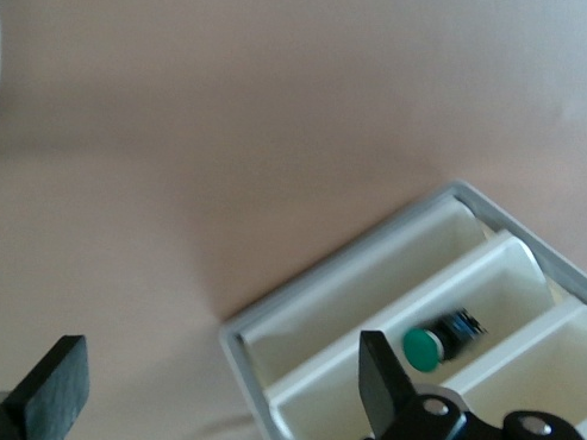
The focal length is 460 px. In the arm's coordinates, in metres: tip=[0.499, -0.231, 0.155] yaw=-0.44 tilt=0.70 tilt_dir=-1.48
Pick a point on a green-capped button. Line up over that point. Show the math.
Green-capped button: at (424, 346)
Where the gripper would land: (131, 120)
Offset right in the image ≈ 0.196 m
Offset up in the image ≈ -0.229 m
Image right, in the arm's axes = (cos(yaw), sin(yaw)) = (cos(-0.44), sin(-0.44)) = (0.905, -0.426)
Image up, in the arm's axes = (-sin(yaw), cos(yaw)) = (0.426, 0.905)
Move = offset right · image right + offset up · image up = 0.196 · (0.905, -0.426) + (-0.229) · (0.426, 0.905) = (0.080, -0.291) m
Target = tip + move = (0.499, -0.231) + (0.080, -0.291) = (0.579, -0.522) m
Distance to move = √(0.080² + (-0.291)²) = 0.302 m
Lined up before the move (within 0.02 m)? 0.302 ≥ 0.02, so no
